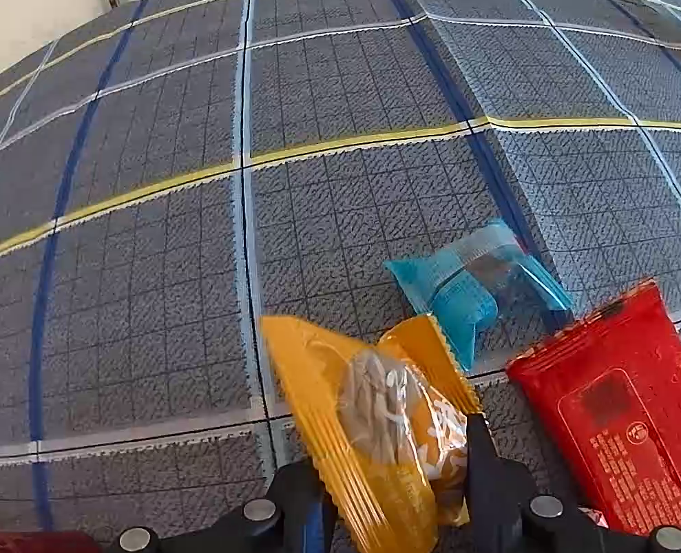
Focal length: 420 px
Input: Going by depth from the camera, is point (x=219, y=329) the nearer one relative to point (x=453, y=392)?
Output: No.
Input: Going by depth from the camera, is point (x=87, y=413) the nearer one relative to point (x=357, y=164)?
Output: Yes.
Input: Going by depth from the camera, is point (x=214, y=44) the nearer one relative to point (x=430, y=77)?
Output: No.
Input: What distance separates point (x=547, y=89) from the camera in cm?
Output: It's 19.9 cm away.
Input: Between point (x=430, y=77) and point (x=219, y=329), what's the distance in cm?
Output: About 16.3 cm apart.
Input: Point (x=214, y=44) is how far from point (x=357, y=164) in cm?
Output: I'd say 15.7 cm.
